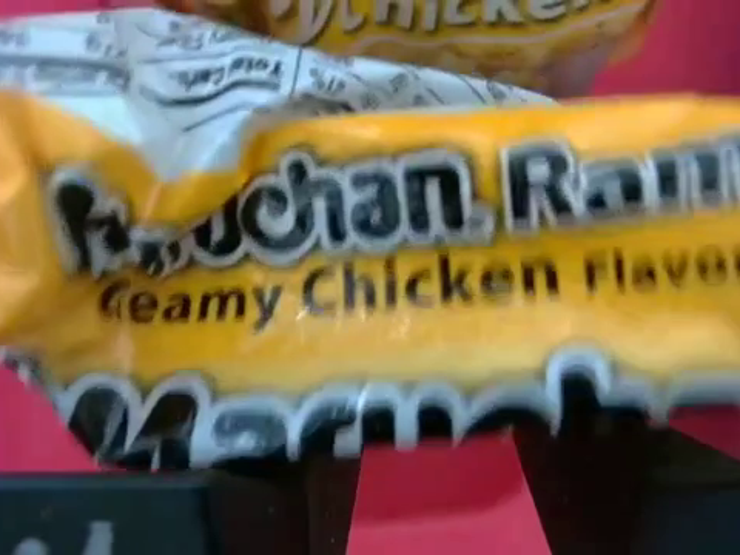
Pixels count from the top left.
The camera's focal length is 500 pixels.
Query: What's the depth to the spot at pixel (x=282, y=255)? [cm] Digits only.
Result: 6
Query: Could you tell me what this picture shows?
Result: A close-up of a crinkled yellow-orange packet of Maruchan ramen, with part of another packet behind it, against a bright pinkish-red background.
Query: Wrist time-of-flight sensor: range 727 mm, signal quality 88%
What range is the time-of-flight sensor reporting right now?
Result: The time-of-flight sensor is reporting a range of 727 mm.
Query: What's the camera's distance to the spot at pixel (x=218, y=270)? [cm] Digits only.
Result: 6
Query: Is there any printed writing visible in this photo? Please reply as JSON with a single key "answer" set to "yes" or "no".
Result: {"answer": "yes"}
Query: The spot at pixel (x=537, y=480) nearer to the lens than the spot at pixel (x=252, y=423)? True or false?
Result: false
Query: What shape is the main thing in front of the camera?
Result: It is a roughly rectangular, crumpled packet.
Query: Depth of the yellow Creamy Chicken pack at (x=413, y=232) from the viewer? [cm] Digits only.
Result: 6
